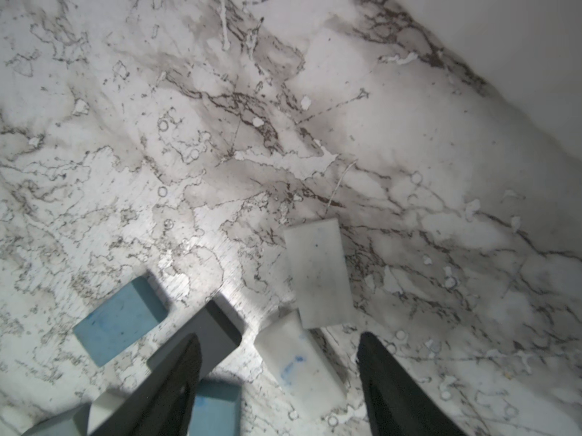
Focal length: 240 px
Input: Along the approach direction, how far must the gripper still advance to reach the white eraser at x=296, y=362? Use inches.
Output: 0.5 inches
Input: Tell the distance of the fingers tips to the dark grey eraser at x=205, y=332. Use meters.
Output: 0.048 meters
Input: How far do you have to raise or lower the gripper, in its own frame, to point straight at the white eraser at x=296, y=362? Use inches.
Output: down by 1.1 inches
